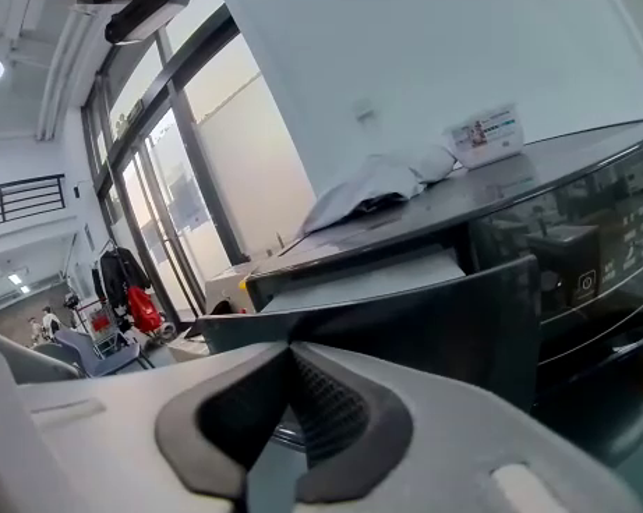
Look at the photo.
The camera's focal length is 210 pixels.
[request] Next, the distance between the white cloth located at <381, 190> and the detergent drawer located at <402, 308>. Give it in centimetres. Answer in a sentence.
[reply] The straight-line distance between the white cloth located at <381, 190> and the detergent drawer located at <402, 308> is 23 centimeters.
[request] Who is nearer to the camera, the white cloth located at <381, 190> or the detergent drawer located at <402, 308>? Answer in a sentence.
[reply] Checking the white cloth located at <381, 190> against the detergent drawer located at <402, 308>, the one with less depth is the detergent drawer.
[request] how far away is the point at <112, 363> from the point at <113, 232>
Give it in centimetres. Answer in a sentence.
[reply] The vector from the point at <113, 232> to the point at <112, 363> has a length of 254 centimeters.
